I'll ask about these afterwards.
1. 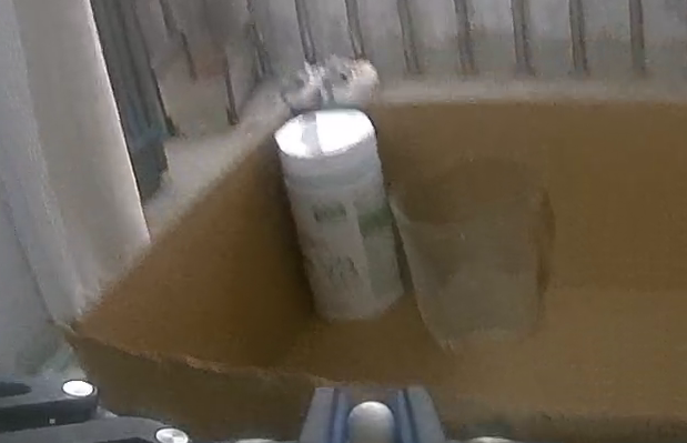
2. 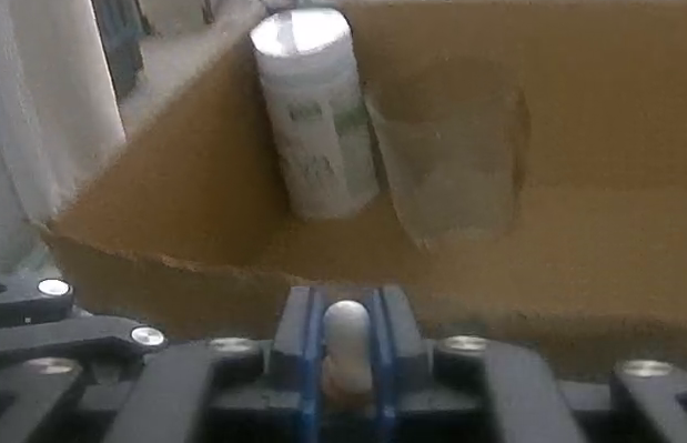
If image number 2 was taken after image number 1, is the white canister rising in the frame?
yes
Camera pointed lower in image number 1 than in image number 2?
no
